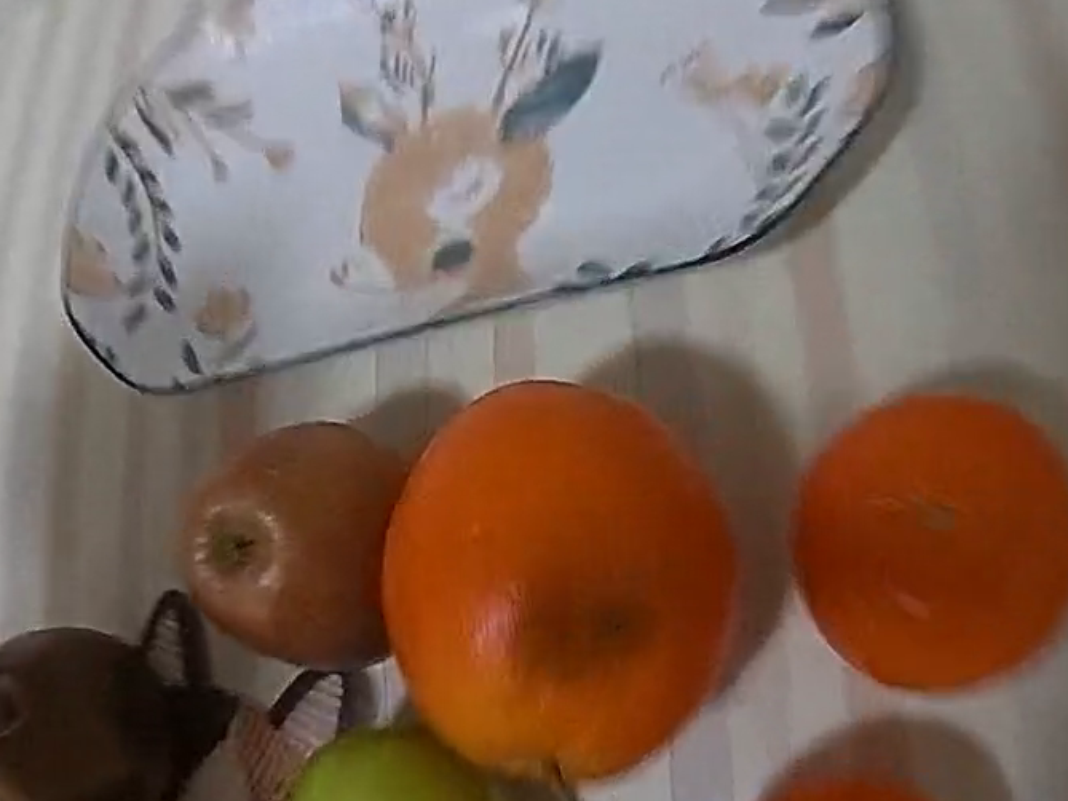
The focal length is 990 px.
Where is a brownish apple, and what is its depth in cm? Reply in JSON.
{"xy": [286, 544], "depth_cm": 21.7}
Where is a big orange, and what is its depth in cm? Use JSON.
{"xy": [557, 575], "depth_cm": 18.8}
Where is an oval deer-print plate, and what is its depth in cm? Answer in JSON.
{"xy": [757, 160], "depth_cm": 25.0}
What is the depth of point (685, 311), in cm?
26.0
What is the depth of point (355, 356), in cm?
29.0
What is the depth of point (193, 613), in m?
0.292
